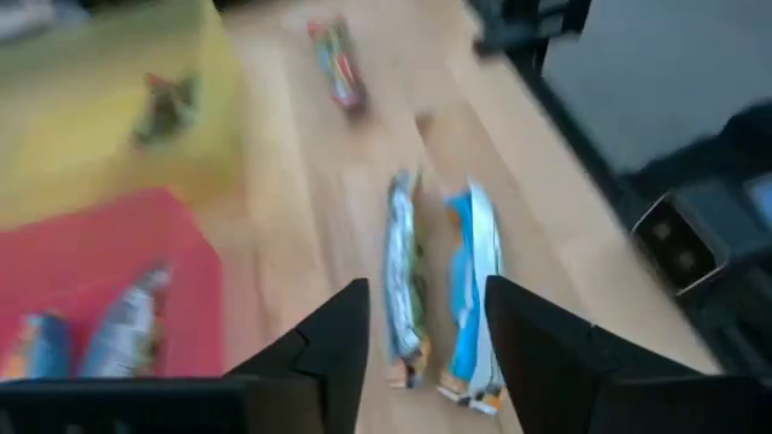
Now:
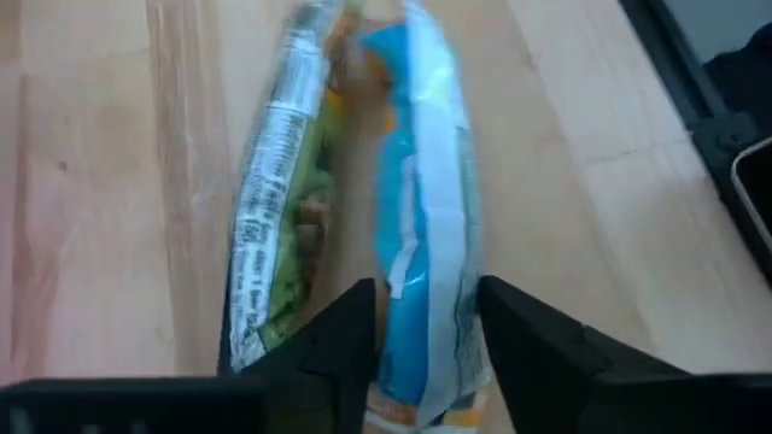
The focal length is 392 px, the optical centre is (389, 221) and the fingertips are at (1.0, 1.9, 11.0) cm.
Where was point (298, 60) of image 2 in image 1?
[398, 206]
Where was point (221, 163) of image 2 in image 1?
[356, 261]
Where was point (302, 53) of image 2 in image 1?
[399, 202]
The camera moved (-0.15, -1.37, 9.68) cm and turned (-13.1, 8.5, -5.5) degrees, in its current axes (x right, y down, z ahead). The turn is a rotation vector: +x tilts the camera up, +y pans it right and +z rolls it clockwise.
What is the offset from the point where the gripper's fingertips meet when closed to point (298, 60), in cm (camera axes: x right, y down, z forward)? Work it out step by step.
Match in image 1: (398, 206)
Lens distortion: small
Without the rotation = (398, 206) rotated by (13.1, -8.5, 5.5) degrees = (345, 111)
Shift in y = 111 − 60 = 51 px
Pixels from centre = 111 − 221 = -110 px
Depth = (focal length × move down − pixels from centre × move ahead) ÷ shift = (392 × (-1.37) − (-110) × 9.68) ÷ 51 = (-537.04 − (-1064.8)) ÷ 51 = 527.76 ÷ 51 = 10.3 cm
Right of the camera = (x − centre x) × depth ÷ focal length = (298 − 389) × 10.3 ÷ 392 = -2.4 cm
Down from the camera = (y − centre y) × depth ÷ focal length = (60 − 221) × 10.3 ÷ 392 = -4.2 cm
From the fingertips = (right, down, depth) − fingertips = (-2.4, -4.2, 10.3) − (1.0, 1.9, 11.0) = (-3.4, -6.1, -0.7) cm
Would the fingertips close on that exact spot? no
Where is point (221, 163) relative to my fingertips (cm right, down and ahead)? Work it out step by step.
Match in image 1: (356, 261)
Lens distortion: small
Without the rotation = (356, 261) rotated by (13.1, -8.5, 5.5) degrees = (296, 164)
Shift in x = 296 − 221 = 75 px
Pixels from centre = 296 − 389 = -93 px
Depth = (focal length × move right − pixels from centre × move ahead) ÷ shift = (392 × (-0.15) − (-93) × 9.68) ÷ 75 = (-58.8 − (-900.24)) ÷ 75 = 841.44 ÷ 75 = 11.2 cm
Right of the camera = (x − centre x) × depth ÷ focal length = (221 − 389) × 11.2 ÷ 392 = -4.8 cm
Down from the camera = (y − centre y) × depth ÷ focal length = (163 − 221) × 11.2 ÷ 392 = -1.7 cm
From the fingertips = (right, down, depth) − fingertips = (-4.8, -1.7, 11.2) − (1.0, 1.9, 11.0) = (-5.8, -3.6, 0.2) cm
Would the fingertips close on that exact spot? no
